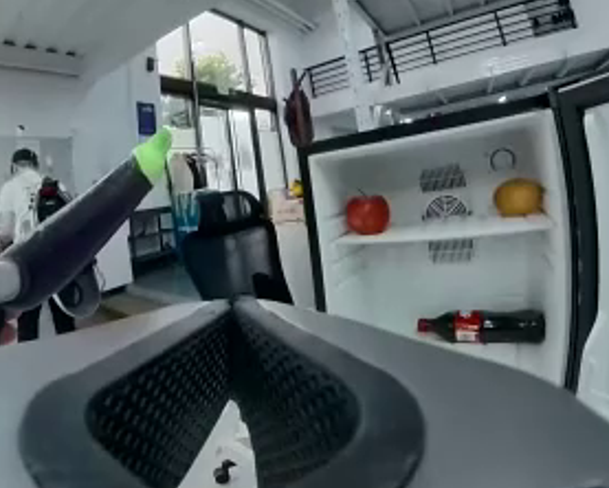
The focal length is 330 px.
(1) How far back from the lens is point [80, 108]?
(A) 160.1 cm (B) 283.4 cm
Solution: B
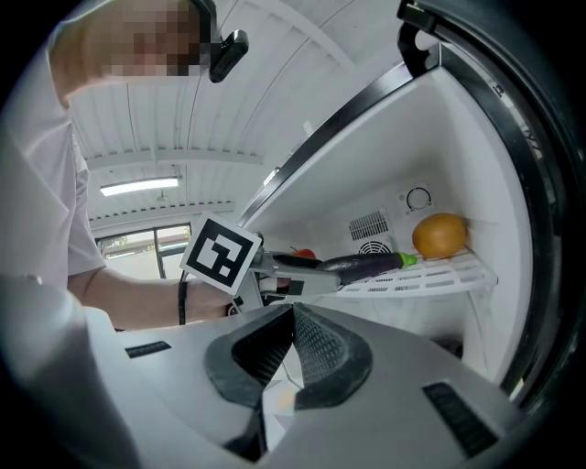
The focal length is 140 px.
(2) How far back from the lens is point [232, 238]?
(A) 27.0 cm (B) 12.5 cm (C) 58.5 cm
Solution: B
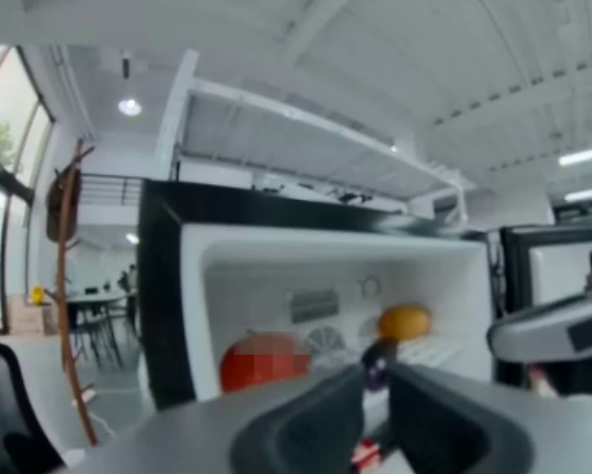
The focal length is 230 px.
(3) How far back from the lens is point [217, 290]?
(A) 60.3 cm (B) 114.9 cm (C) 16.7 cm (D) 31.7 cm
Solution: D
